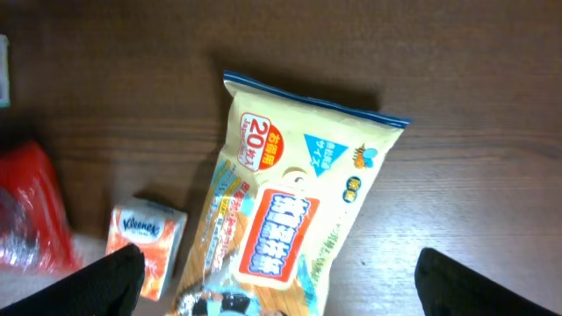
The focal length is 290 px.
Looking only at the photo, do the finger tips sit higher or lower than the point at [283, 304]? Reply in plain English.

In the photo, the finger tips appear higher than the point at [283, 304].

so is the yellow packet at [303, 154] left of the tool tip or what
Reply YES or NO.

NO

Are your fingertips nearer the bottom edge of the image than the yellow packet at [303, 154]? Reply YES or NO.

YES.

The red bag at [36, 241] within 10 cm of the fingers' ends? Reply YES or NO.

NO

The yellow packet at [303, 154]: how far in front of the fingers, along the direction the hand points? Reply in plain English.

The remaining forward travel before the fingers are even with the yellow packet at [303, 154] is 0.107 m.

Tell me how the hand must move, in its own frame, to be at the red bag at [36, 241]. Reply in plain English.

In the end effector's own frame, reaching the red bag at [36, 241] takes a move of 0.189 m to the left, 0.080 m down and 0.099 m forward.

